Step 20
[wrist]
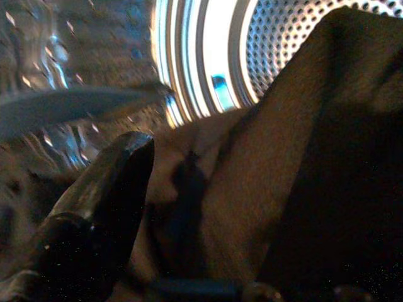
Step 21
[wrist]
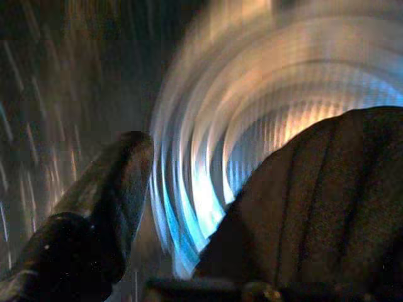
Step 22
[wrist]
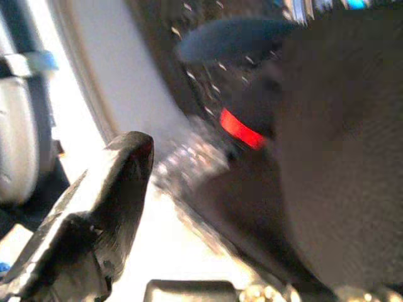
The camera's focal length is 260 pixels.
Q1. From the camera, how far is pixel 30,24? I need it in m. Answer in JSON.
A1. {"answer_m": 0.199}

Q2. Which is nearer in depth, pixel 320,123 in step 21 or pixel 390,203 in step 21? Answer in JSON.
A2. {"answer": "pixel 390,203 in step 21"}

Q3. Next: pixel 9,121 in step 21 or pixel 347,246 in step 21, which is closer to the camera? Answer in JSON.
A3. {"answer": "pixel 347,246 in step 21"}

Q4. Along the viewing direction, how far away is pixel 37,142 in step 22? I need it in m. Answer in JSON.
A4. {"answer_m": 0.248}

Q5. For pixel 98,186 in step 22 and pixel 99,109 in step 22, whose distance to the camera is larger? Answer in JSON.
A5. {"answer": "pixel 99,109 in step 22"}

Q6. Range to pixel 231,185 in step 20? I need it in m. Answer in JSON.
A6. {"answer_m": 0.083}

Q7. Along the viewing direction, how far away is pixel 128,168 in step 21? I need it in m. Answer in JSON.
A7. {"answer_m": 0.074}

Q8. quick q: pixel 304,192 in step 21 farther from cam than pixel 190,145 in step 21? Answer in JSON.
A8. {"answer": false}

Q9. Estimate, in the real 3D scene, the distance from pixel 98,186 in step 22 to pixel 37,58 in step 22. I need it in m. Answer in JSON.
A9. {"answer_m": 0.207}

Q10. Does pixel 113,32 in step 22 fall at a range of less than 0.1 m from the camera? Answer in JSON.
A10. {"answer": false}

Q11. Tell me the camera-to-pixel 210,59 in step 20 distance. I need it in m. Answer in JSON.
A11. {"answer_m": 0.443}

